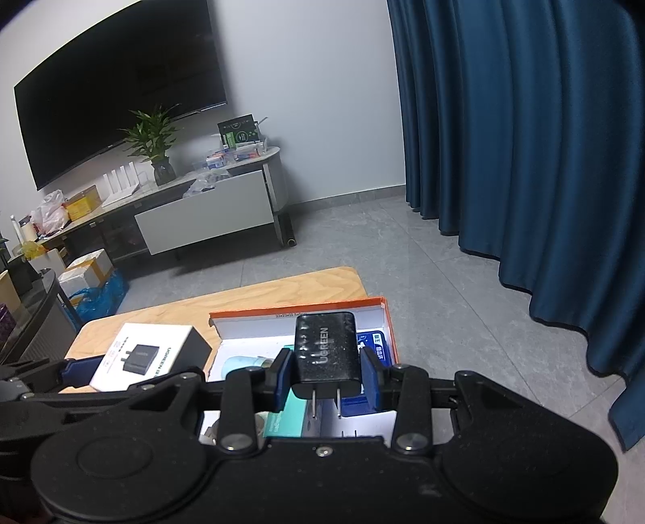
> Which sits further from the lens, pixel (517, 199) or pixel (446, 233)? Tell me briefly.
Farther: pixel (446, 233)
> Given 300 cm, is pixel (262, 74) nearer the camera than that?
yes
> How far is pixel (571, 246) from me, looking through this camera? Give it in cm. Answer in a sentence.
That's 62.0 cm.
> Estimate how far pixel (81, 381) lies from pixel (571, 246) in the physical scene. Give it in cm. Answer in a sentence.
I get 98.5 cm.
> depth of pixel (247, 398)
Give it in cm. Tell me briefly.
Close to 7.7 cm.
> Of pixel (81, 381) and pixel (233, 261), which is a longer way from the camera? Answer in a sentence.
Pixel (233, 261) is the farther one.
